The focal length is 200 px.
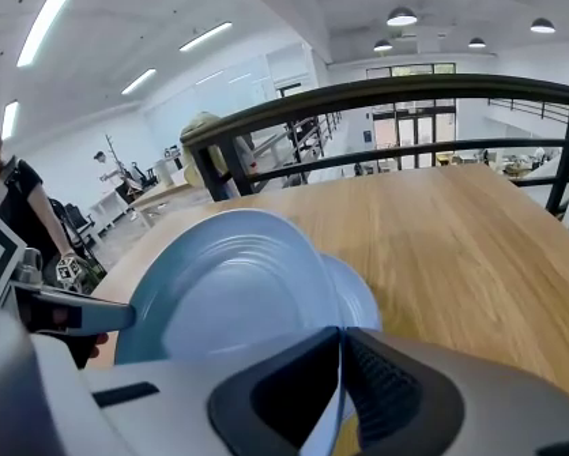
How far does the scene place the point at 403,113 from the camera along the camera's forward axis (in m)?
5.071

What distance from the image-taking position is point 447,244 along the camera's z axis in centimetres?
24.7

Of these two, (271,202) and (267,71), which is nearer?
(271,202)

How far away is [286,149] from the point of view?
6.491 ft

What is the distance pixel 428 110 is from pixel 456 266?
7.108m

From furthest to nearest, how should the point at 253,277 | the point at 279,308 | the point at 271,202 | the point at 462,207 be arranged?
1. the point at 271,202
2. the point at 462,207
3. the point at 253,277
4. the point at 279,308

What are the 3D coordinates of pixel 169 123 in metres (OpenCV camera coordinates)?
(-3.306, -2.819, 5.284)

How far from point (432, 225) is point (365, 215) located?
133 mm

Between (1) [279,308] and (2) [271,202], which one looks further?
(2) [271,202]

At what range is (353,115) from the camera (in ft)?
18.061

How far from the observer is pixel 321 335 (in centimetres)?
9.3

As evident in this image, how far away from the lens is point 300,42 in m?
3.701

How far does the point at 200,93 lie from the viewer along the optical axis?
475.7cm

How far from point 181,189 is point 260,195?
0.867 metres

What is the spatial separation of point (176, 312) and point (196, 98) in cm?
615.7

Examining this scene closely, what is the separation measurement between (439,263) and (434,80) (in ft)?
1.785

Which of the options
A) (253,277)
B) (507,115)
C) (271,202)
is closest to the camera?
(253,277)

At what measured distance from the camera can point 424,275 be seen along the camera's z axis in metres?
0.226

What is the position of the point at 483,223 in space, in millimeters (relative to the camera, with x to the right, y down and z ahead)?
(334, -8, 241)

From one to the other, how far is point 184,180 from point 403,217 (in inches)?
55.82

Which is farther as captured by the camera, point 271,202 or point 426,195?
point 271,202

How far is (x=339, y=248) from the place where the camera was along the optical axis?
0.336m

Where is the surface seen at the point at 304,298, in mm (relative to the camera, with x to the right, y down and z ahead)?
(13, 52, 147)
